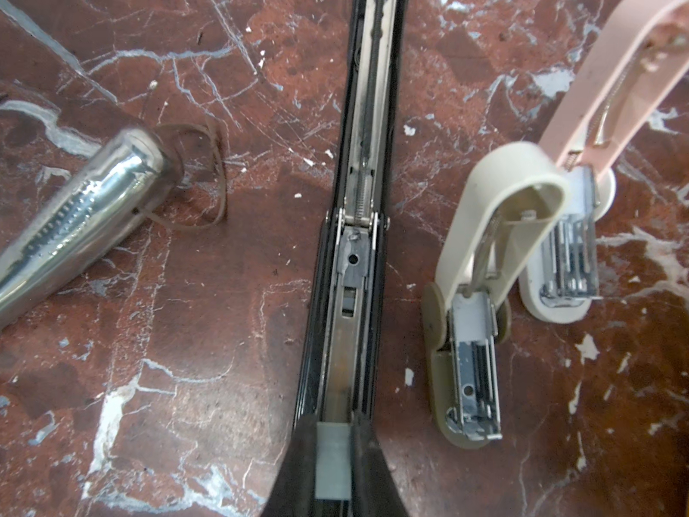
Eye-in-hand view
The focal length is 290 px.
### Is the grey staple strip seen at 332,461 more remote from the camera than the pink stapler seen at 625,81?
no

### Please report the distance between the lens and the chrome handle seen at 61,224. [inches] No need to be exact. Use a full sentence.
In this image, the depth of the chrome handle seen at 61,224 is roughly 4 in.

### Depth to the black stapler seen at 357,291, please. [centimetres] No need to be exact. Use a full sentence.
The black stapler seen at 357,291 lies at roughly 11 cm from the camera.

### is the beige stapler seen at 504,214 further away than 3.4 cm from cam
yes

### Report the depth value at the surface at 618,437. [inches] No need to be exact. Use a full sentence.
The surface at 618,437 sits 5 in from the camera.

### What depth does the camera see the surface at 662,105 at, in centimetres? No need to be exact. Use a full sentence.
Along the camera's viewing axis, the surface at 662,105 is 16 cm out.

